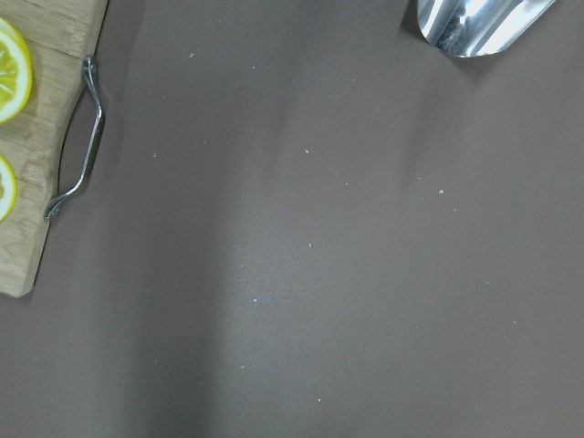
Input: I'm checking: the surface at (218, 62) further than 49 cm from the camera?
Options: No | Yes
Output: No
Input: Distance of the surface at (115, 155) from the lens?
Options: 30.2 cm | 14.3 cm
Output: 30.2 cm
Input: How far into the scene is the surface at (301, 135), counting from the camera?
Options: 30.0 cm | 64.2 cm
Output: 30.0 cm
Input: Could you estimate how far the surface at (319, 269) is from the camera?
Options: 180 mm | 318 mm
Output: 318 mm
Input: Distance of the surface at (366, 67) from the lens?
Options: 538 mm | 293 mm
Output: 293 mm
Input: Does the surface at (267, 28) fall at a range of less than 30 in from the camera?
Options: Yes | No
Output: Yes
